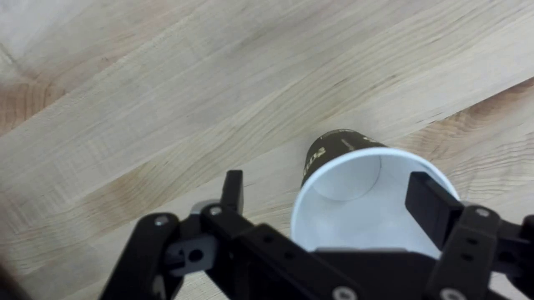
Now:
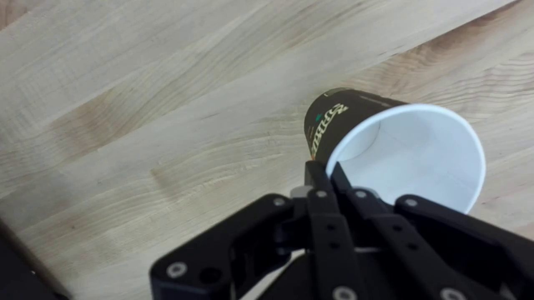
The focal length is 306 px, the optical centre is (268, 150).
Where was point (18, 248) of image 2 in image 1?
out of view
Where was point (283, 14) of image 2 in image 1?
[318, 88]
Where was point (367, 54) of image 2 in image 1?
[404, 122]
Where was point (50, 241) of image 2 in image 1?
out of view
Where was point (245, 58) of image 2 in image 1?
[281, 130]
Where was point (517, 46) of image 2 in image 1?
out of view
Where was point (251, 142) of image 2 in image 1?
[286, 210]
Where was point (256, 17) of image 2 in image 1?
[291, 92]
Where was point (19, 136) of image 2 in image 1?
[51, 211]
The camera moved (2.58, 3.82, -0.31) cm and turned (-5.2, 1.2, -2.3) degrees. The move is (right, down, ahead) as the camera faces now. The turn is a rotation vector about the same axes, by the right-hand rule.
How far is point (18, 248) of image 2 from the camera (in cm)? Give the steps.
In image 1: out of view, so can't triangulate
Depth: about 36.7 cm
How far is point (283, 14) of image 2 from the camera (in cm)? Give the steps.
In image 1: (318, 88)
Lens distortion: small
Without the rotation = (318, 88) rotated by (5.2, -1.2, 2.3) degrees = (316, 61)
Parallax in y = 61 - 14 = 47 px
Pixels from centre = 61 - 150 = -89 px
Depth = (focal length * move down - pixels from centre * move ahead) / parallax = (306 * 3.82 - (-89) * (-0.31)) / 47 = (1168.92 - 27.59) / 47 = 1141.33 / 47 = 24.3 cm
